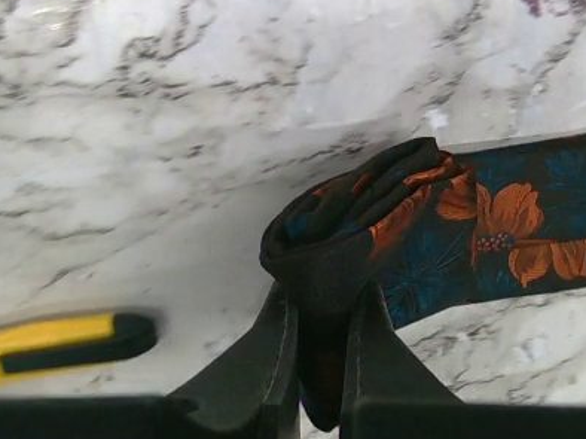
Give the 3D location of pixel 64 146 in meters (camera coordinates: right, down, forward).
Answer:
(-0.059, -0.019, 0.158)

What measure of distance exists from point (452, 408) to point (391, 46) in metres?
0.147

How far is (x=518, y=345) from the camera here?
20.3 cm

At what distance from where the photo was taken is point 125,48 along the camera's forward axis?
15.4 centimetres

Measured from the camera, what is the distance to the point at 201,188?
0.548 feet

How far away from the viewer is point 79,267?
16.8 cm

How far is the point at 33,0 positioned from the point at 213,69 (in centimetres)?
4.5

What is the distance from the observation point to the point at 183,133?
162 mm

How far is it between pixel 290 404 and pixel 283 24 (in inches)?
4.40

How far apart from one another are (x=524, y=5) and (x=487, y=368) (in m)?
0.123

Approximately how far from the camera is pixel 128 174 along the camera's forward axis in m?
0.163

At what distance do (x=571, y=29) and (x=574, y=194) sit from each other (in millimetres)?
52

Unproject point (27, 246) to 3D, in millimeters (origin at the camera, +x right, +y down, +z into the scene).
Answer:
(-70, 7, 164)

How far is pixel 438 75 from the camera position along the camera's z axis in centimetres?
16.9

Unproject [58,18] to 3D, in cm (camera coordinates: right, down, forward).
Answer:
(-5.7, -4.9, 14.9)

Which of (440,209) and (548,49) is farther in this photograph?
(548,49)

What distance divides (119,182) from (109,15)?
0.043 metres

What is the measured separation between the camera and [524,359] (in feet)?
0.673

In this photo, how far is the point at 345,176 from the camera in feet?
0.484

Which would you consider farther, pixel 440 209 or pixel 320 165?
pixel 320 165

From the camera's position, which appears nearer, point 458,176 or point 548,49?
point 458,176
